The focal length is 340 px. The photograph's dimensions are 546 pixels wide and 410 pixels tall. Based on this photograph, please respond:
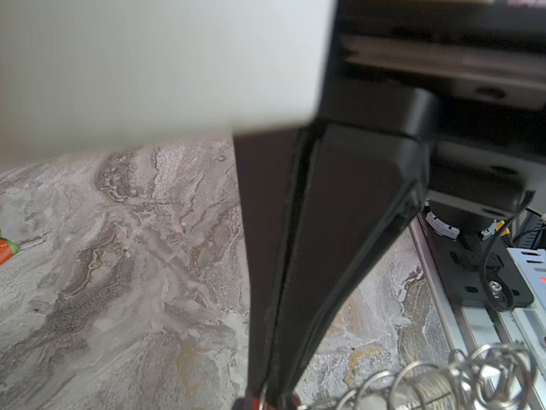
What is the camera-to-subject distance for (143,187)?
0.41 meters

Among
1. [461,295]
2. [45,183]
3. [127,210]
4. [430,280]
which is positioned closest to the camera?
[461,295]

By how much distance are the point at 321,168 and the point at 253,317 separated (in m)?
0.04

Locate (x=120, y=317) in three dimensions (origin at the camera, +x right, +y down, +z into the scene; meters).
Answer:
(-0.128, 0.088, 0.279)

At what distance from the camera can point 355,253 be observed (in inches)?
3.09

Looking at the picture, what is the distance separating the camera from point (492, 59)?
0.226 ft

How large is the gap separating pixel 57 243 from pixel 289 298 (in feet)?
1.09

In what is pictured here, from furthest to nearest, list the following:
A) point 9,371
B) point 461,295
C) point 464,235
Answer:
point 464,235 → point 461,295 → point 9,371

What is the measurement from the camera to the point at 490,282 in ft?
1.00

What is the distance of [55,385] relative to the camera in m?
0.24

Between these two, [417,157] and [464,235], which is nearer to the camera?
[417,157]

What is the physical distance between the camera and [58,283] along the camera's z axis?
0.987ft

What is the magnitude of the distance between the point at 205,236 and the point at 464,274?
0.25 m

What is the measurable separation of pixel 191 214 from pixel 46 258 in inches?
5.66

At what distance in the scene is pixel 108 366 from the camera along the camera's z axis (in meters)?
0.25

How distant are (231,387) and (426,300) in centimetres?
18.2

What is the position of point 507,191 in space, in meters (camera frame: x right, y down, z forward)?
(0.068, -0.003, 0.102)

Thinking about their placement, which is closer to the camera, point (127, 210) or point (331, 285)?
point (331, 285)

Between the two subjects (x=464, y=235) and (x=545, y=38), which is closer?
(x=545, y=38)

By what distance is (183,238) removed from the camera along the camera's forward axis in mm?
348

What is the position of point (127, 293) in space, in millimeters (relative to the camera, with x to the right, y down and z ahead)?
(-129, 73, 297)

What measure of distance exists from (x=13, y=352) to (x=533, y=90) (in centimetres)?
33.6

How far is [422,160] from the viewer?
0.241ft
